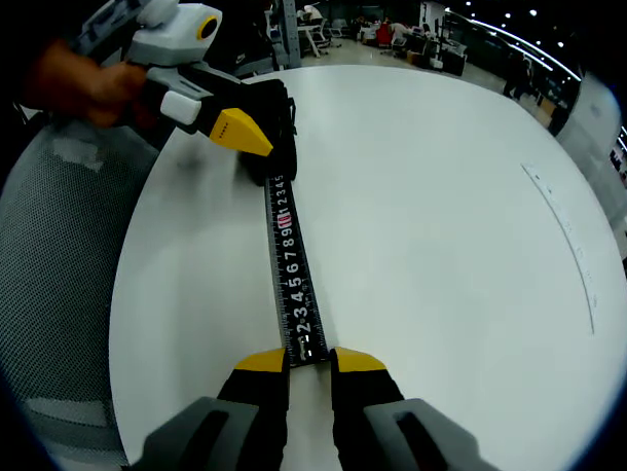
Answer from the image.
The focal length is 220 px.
In camera coordinates, the blade at pixel (290,260) has a depth of 14.4 cm.
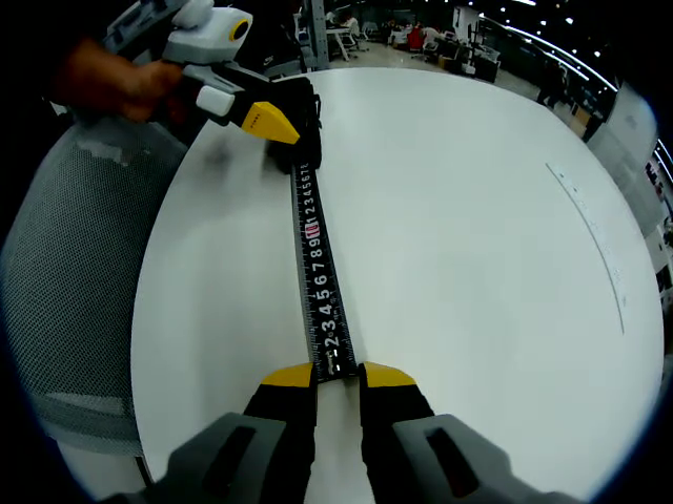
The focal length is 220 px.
In camera coordinates, the dark numbered steel blade at pixel (315,263) has a depth of 14.9 cm.
